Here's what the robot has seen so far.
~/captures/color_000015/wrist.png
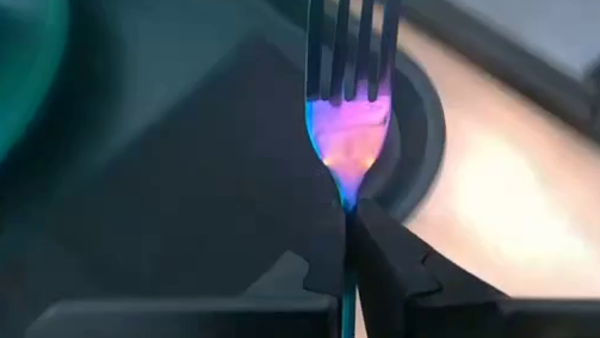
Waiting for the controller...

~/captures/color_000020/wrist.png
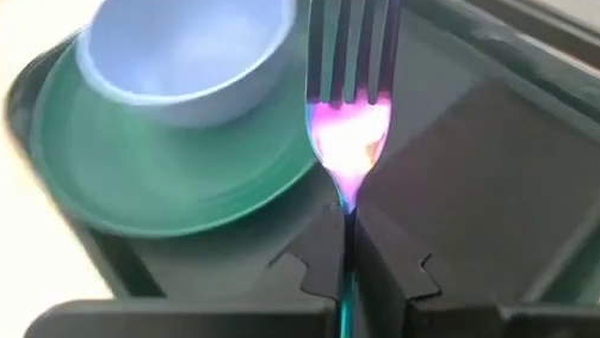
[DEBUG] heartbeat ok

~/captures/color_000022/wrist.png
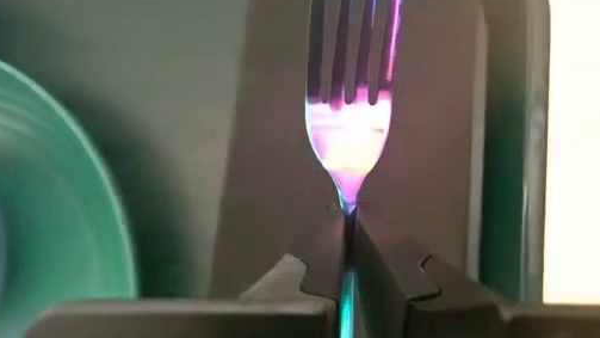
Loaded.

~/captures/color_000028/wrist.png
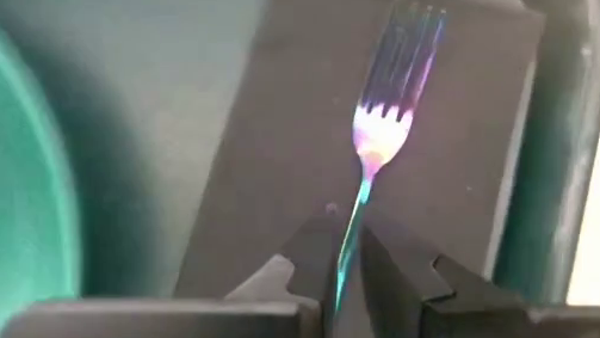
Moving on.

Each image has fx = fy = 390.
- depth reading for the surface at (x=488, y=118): 16.8 centimeters
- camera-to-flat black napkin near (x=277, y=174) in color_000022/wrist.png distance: 20.6 centimeters
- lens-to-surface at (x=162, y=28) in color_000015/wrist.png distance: 27.0 centimeters
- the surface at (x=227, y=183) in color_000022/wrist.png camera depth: 20.9 centimeters
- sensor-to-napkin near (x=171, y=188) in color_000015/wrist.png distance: 23.4 centimeters
